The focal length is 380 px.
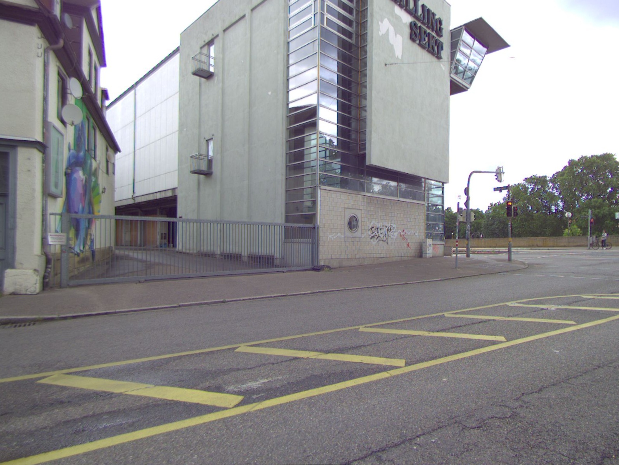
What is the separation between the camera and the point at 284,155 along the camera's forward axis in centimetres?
1911

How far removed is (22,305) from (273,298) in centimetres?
517

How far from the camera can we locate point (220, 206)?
2357cm

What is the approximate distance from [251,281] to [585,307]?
8696 millimetres

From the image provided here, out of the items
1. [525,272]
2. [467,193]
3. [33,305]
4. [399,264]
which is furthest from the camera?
[467,193]

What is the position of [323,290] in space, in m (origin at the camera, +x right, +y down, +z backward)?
(0.40, 1.58, -10.81)

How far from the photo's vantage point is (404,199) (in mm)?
22586

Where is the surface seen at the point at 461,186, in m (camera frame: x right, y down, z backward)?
(10.56, -3.04, -26.14)

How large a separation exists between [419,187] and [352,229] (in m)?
6.95

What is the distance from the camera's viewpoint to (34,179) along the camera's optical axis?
9865 mm

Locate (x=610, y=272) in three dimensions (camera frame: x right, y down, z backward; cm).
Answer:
(1040, 135, -1286)

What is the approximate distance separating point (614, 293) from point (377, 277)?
6600mm

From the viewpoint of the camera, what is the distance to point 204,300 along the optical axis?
924cm

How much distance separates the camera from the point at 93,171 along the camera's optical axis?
18.0m

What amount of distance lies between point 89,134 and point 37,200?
8.37 metres

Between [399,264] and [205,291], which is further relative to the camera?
[399,264]

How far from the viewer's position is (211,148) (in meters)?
24.5

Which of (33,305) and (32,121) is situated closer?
(33,305)

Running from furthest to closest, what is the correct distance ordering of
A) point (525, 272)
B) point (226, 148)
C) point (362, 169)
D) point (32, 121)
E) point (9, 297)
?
point (226, 148) → point (362, 169) → point (525, 272) → point (32, 121) → point (9, 297)

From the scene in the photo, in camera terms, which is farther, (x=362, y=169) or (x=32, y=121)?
(x=362, y=169)

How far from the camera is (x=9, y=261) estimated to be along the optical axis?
31.2ft

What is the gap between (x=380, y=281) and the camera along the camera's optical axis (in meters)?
12.7

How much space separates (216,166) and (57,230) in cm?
1379
